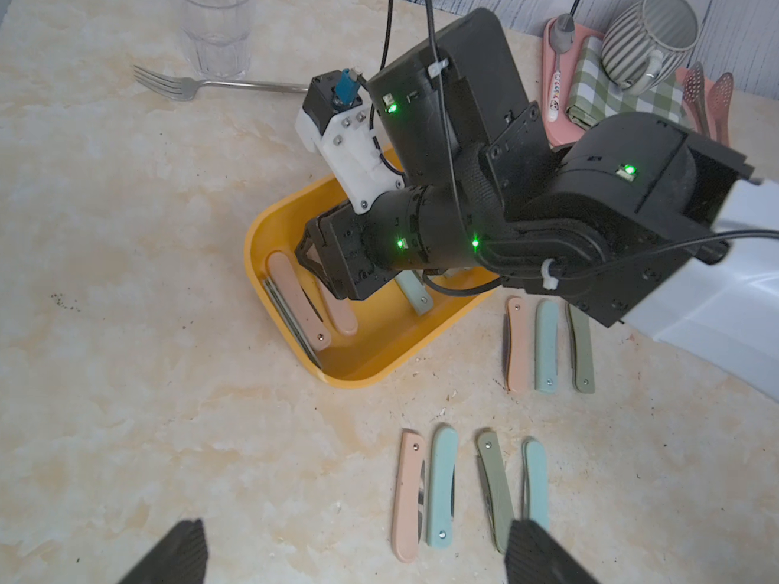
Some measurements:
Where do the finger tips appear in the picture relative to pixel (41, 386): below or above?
Below
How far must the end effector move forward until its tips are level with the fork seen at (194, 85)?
0.406 m
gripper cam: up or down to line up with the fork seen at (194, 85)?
Up
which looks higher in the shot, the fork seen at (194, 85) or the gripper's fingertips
The fork seen at (194, 85)
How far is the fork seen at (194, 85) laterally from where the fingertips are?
Left 0.154 m
